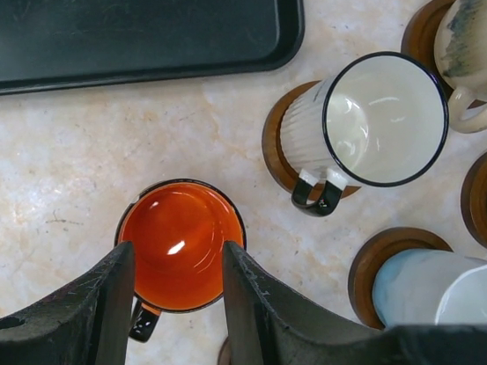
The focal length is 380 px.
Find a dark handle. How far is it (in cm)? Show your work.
Pixel: (145, 317)
Edges: (135, 339), (148, 308)
Apparent size = sqrt((148 - 135)**2 + (339 - 308)**2) = 34 px
Physical size ~ 2.4 cm
Depth = focal length * physical size / apparent size = 380 * 2.4 / 34 = 26.8 cm
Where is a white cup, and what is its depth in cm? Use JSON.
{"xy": [363, 132], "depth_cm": 34.7}
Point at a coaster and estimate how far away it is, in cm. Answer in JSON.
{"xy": [399, 238], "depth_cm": 35.2}
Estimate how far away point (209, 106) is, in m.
0.342
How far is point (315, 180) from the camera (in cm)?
31.0
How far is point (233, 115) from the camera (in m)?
0.344
